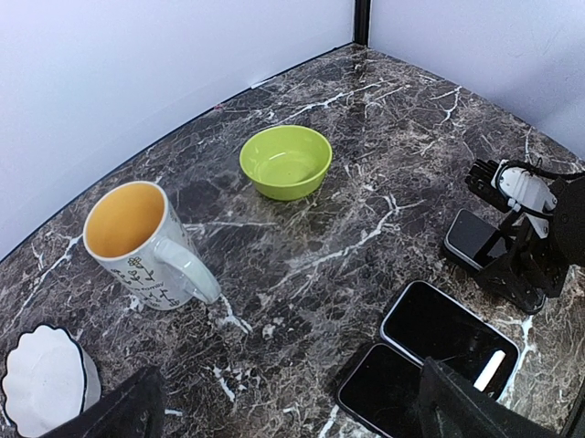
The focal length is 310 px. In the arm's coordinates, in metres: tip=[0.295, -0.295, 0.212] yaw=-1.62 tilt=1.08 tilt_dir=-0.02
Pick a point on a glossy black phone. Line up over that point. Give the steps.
Glossy black phone: pixel (473, 242)
Where the gripper would land: (303, 413)
Gap right in the picture ≈ 0.208 m
Gap up in the picture ≈ 0.163 m
Picture right, in the arm's axes = (cos(yaw), sin(yaw)) = (cos(-1.62), sin(-1.62)) = (-0.049, -0.999)
Picture up, in the arm's axes = (-sin(yaw), cos(yaw)) = (0.999, -0.049)
Move = gap right * picture right + gap up * picture up = 0.208 * (-0.049, -0.999) + 0.163 * (0.999, -0.049) = (0.153, -0.216) m
New position = tip + move = (0.295, -0.295) + (0.153, -0.216) = (0.448, -0.511) m
Distance to move = sqrt(0.153^2 + (-0.216)^2) = 0.265 m
Lined up before the move (within 0.02 m)? 0.265 >= 0.02, so no
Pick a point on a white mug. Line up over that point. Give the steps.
White mug: pixel (134, 234)
Where the gripper would land: (303, 413)
Gap right in the picture ≈ -0.170 m
Gap up in the picture ≈ 0.161 m
Picture right, in the arm's axes = (cos(yaw), sin(yaw)) = (cos(-1.62), sin(-1.62)) = (-0.049, -0.999)
Picture up, in the arm's axes = (-sin(yaw), cos(yaw)) = (0.999, -0.049)
Move = gap right * picture right + gap up * picture up = -0.170 * (-0.049, -0.999) + 0.161 * (0.999, -0.049) = (0.169, 0.162) m
New position = tip + move = (0.295, -0.295) + (0.169, 0.162) = (0.464, -0.133) m
Distance to move = sqrt(0.169^2 + 0.162^2) = 0.234 m
Lined up before the move (within 0.02 m)? 0.234 >= 0.02, so no
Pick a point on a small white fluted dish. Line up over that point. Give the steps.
Small white fluted dish: pixel (51, 380)
Where the gripper would land: (303, 413)
Gap right in the picture ≈ -0.288 m
Gap up in the picture ≈ 0.000 m
Picture right, in the arm's axes = (cos(yaw), sin(yaw)) = (cos(-1.62), sin(-1.62)) = (-0.049, -0.999)
Picture up, in the arm's axes = (-sin(yaw), cos(yaw)) = (0.999, -0.049)
Move = gap right * picture right + gap up * picture up = -0.288 * (-0.049, -0.999) + 0.000 * (0.999, -0.049) = (0.014, 0.288) m
New position = tip + move = (0.295, -0.295) + (0.014, 0.288) = (0.309, -0.007) m
Distance to move = sqrt(0.014^2 + 0.288^2) = 0.288 m
Lined up before the move (within 0.02 m)? 0.288 >= 0.02, so no
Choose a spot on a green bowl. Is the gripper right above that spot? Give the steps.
Green bowl: pixel (285, 159)
Where the gripper would land: (303, 413)
Gap right in the picture ≈ -0.013 m
Gap up in the picture ≈ 0.312 m
Picture right, in the arm's axes = (cos(yaw), sin(yaw)) = (cos(-1.62), sin(-1.62)) = (-0.049, -0.999)
Picture up, in the arm's axes = (-sin(yaw), cos(yaw)) = (0.999, -0.049)
Move = gap right * picture right + gap up * picture up = -0.013 * (-0.049, -0.999) + 0.312 * (0.999, -0.049) = (0.312, -0.002) m
New position = tip + move = (0.295, -0.295) + (0.312, -0.002) = (0.607, -0.297) m
Distance to move = sqrt(0.312^2 + (-0.002)^2) = 0.312 m
Lined up (within 0.02 m)? 0.312 >= 0.02, so no
